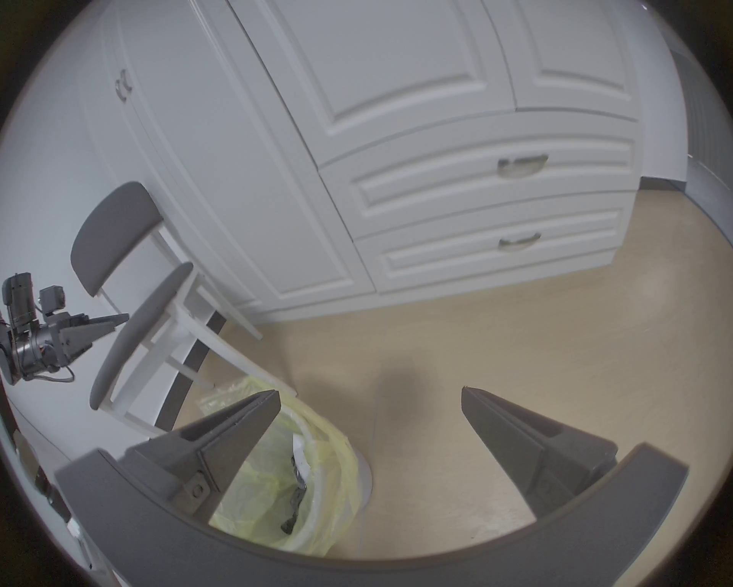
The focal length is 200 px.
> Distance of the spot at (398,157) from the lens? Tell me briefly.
Around 12.6 in.
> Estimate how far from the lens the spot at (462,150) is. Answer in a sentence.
I'd say 11.4 in.
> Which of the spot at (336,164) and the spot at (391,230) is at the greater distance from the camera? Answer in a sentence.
The farther one is the spot at (391,230).
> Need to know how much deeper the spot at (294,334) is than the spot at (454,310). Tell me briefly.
About 7.6 in.
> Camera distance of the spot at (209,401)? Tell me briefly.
Estimated at 10.1 in.
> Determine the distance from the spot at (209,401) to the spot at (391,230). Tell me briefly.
Approximately 19.6 in.
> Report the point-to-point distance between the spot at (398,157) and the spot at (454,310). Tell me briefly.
Approximately 16.5 in.
